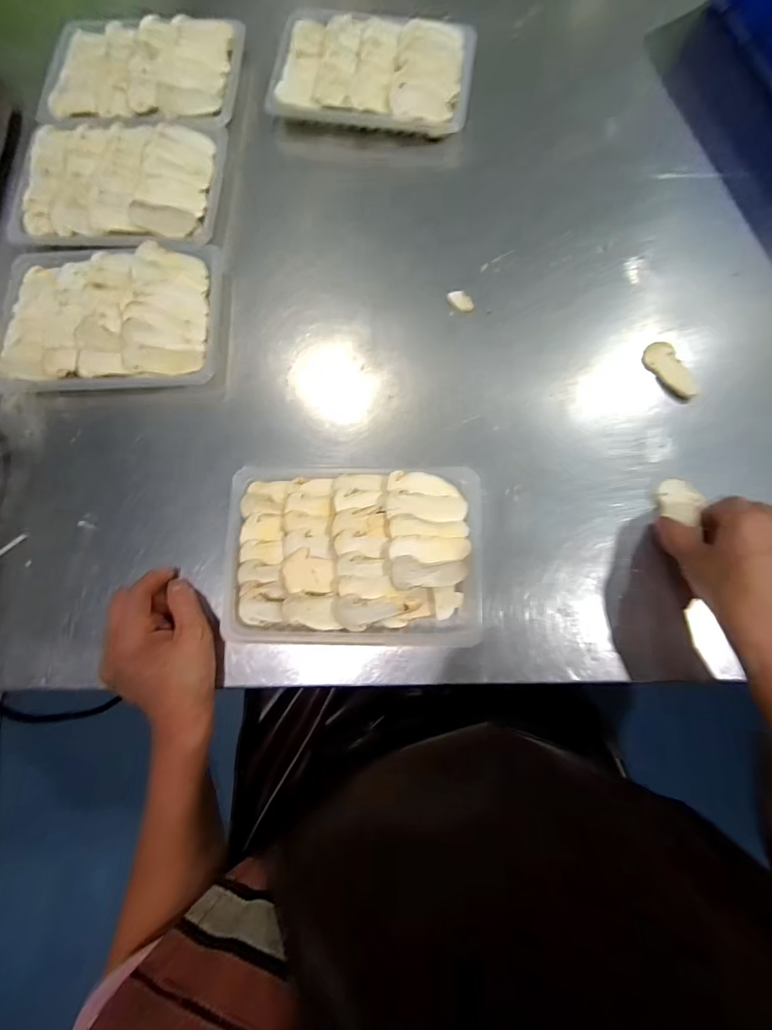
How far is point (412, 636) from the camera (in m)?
0.34
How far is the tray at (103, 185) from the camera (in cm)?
43.2
